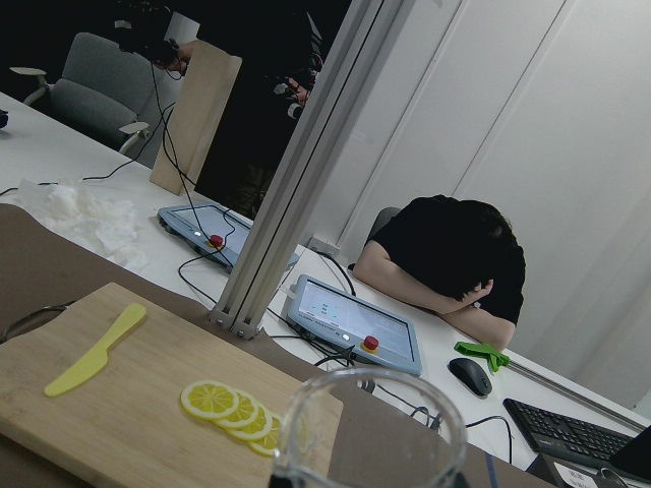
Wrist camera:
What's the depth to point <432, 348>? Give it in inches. Point <432, 348> sits about 44.5 inches away.
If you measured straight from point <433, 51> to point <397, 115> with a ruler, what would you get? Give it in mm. Just about 339 millimetres.
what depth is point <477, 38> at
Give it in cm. I'd say 221.3 centimetres.
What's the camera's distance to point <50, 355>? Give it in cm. Roughly 45.6 centimetres from the viewpoint.
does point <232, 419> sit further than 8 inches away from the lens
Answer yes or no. yes
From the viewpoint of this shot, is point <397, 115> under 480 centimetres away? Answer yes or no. yes
